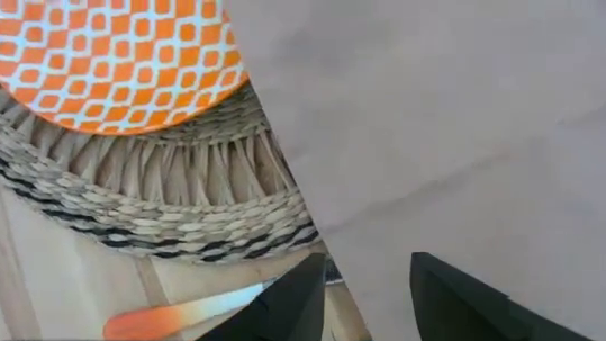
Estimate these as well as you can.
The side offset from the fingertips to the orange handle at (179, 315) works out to 3.8 inches left.
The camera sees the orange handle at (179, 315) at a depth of 8.1 inches.
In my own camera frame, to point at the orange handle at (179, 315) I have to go down.
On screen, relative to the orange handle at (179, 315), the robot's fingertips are higher.
